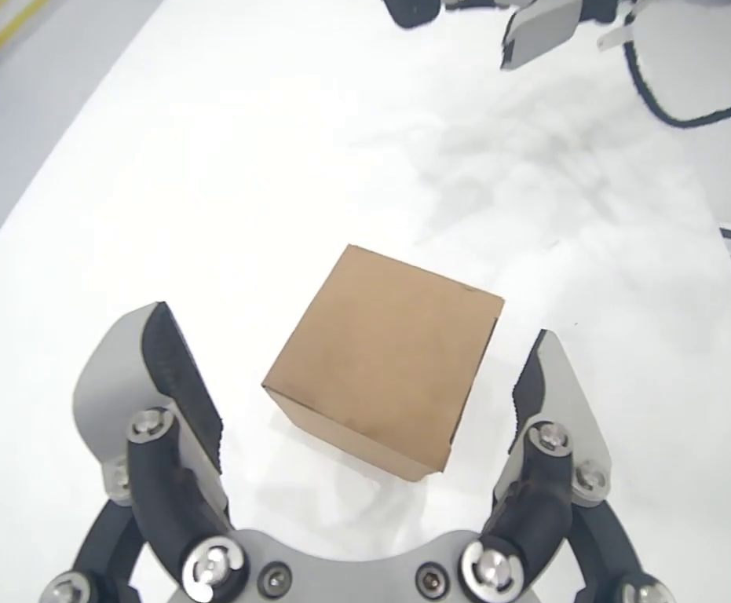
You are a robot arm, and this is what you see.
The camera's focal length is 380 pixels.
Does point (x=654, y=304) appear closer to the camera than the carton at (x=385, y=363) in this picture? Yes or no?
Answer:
No.
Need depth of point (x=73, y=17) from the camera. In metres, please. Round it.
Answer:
About 1.67 metres from the camera.
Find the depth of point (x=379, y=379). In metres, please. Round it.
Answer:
It's roughly 0.15 metres from the lens.
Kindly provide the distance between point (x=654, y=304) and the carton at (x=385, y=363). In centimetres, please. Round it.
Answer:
23 centimetres or so.
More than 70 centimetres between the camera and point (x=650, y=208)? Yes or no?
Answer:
No.
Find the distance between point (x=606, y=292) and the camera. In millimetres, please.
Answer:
Point (x=606, y=292) sits about 269 millimetres away.
